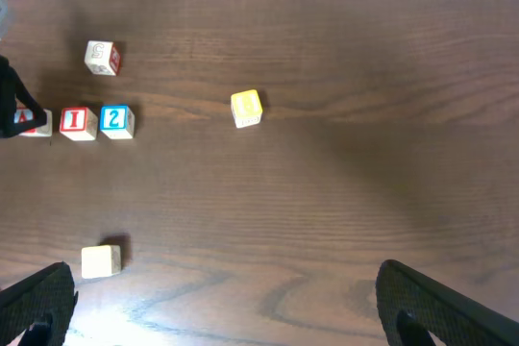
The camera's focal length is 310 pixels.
Is the separation between the white turtle block @ (x=79, y=119) and the tool tip below 0.41 metres? True or false?
True
